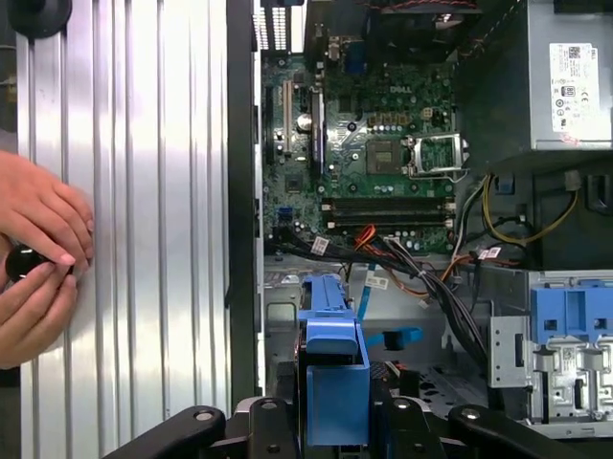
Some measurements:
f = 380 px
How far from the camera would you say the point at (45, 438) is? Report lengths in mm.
467mm
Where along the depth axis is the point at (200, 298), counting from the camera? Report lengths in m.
0.471m
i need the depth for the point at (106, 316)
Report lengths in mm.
468mm
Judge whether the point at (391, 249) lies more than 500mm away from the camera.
no
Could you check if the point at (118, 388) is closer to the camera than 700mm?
yes
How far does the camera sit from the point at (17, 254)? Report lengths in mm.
417mm
